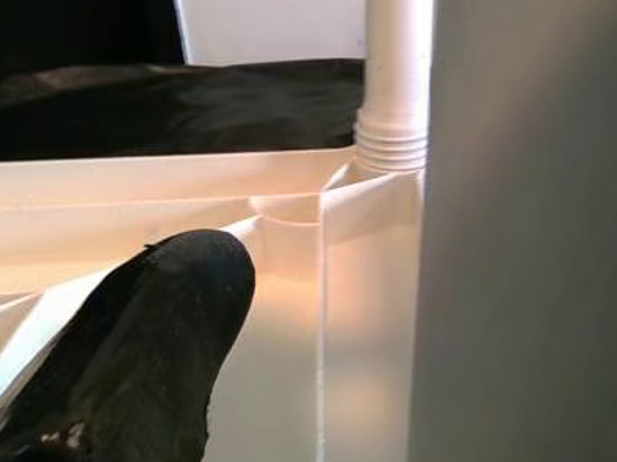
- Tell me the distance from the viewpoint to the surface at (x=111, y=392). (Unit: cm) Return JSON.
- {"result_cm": 6.7}
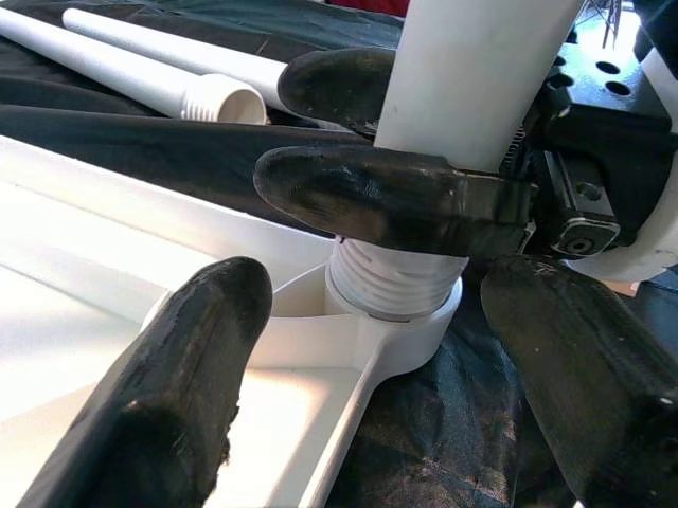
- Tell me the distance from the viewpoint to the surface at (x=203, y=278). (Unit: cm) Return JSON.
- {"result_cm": 8.1}
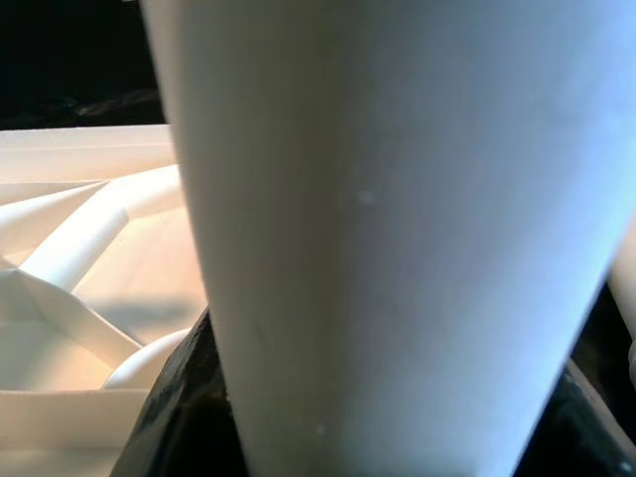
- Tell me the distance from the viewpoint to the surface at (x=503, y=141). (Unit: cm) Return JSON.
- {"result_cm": 4.5}
